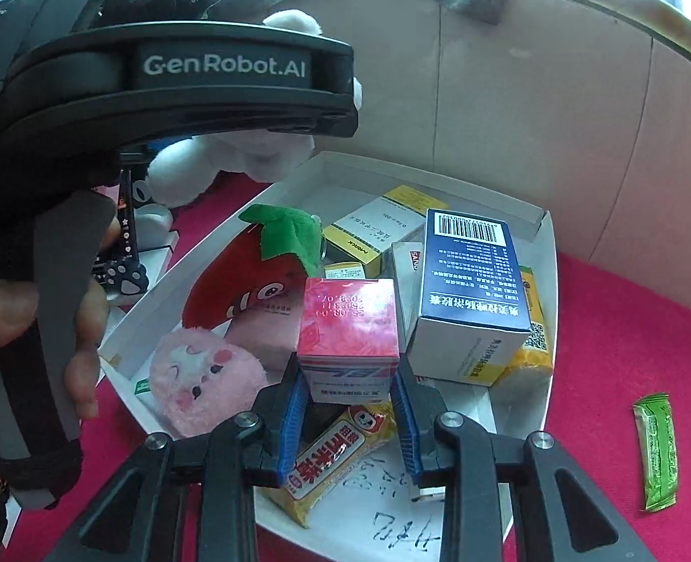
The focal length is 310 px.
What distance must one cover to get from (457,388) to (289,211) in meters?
0.135

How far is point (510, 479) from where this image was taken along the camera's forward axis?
62 mm

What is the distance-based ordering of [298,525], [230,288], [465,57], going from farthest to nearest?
[465,57]
[230,288]
[298,525]

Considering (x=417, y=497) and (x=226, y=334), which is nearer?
(x=417, y=497)

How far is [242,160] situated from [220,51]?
0.084 m

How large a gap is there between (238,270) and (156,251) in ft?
0.565

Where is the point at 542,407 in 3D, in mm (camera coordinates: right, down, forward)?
(101, 65, 126)

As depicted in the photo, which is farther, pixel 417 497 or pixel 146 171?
pixel 146 171

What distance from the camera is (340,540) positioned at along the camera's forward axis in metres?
0.118

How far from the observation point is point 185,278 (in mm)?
216

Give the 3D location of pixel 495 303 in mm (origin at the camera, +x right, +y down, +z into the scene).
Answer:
(63, 10, 120)

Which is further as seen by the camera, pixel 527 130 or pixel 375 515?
pixel 527 130

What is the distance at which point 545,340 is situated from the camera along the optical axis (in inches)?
5.41

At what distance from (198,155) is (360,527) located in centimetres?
20.0

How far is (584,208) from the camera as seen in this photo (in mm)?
230

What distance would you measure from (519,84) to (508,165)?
0.271 ft

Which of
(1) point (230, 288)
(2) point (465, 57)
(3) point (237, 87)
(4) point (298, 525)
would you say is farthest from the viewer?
(2) point (465, 57)

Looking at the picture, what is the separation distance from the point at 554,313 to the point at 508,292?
0.078 meters

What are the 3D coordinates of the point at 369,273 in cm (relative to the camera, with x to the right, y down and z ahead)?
(1.7, -0.5, 22.6)

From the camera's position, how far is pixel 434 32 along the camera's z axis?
0.201m

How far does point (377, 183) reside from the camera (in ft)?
1.046

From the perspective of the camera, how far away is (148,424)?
0.430 feet

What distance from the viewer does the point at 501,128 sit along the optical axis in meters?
0.232
